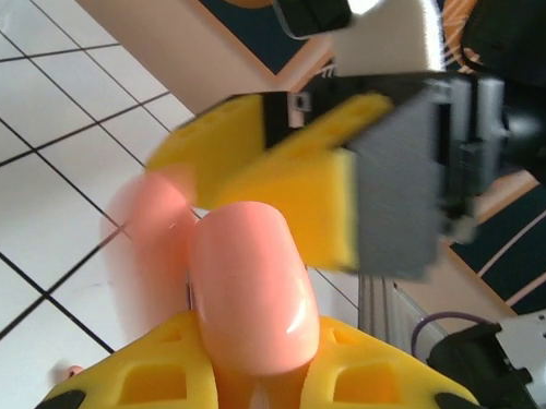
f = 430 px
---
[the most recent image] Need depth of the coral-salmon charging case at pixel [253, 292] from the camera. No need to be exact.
Roughly 3 inches
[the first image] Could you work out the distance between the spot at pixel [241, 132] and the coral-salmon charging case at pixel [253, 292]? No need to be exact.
Roughly 5 inches
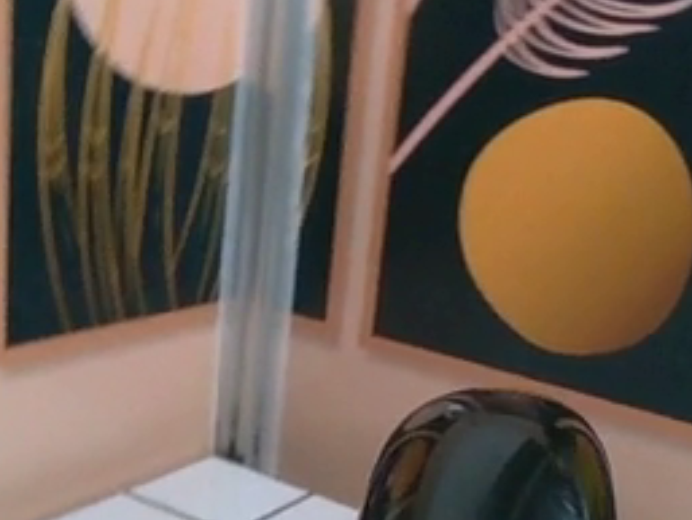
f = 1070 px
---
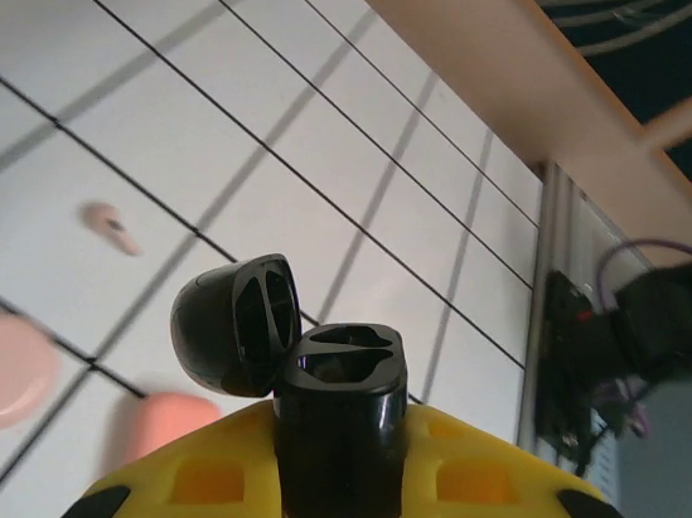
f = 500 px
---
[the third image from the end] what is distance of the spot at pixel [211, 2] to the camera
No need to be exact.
Roughly 25 inches
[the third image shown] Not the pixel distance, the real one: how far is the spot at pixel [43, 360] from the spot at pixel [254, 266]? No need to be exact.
Roughly 7 inches
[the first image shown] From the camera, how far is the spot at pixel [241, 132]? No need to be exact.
Roughly 7 inches
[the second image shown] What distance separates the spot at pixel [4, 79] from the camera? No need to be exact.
Roughly 26 inches
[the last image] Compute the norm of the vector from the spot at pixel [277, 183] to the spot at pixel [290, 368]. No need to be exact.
Roughly 12 inches
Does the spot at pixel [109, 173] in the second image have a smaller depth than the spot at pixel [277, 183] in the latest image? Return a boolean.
False
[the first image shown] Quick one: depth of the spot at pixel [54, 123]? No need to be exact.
Roughly 16 inches
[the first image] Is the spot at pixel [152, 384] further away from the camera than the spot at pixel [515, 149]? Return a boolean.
False
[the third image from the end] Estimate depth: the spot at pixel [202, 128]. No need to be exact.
Roughly 7 inches
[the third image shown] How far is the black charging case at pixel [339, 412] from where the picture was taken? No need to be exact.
Roughly 3 inches
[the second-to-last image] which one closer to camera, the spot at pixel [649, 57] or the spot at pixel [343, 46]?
The spot at pixel [649, 57]
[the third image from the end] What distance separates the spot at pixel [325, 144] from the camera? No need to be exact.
Roughly 5 inches
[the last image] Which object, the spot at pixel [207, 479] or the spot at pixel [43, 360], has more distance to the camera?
The spot at pixel [43, 360]
